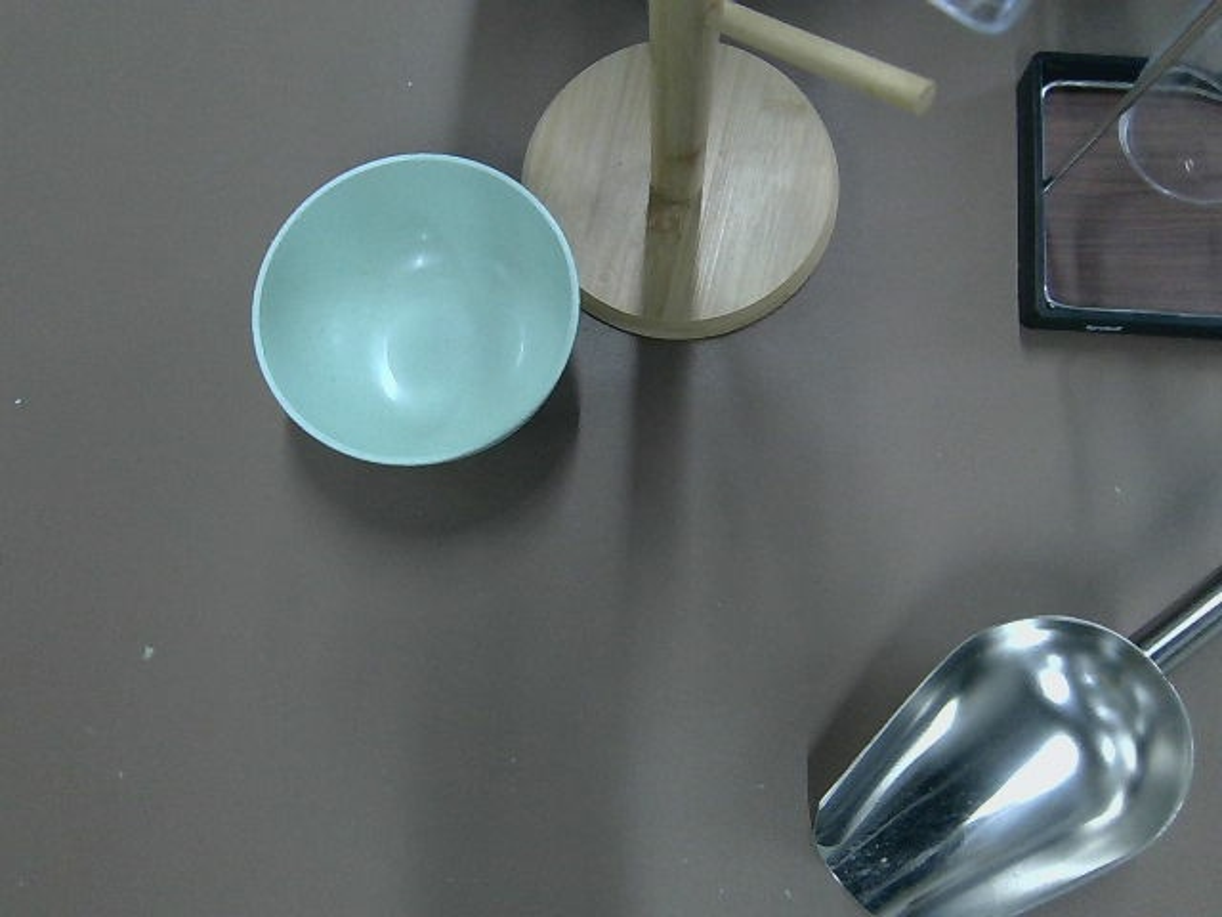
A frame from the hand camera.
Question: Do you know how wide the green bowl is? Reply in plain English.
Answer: I'd estimate 13.5 cm.

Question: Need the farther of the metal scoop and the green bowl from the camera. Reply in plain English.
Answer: It would be the green bowl.

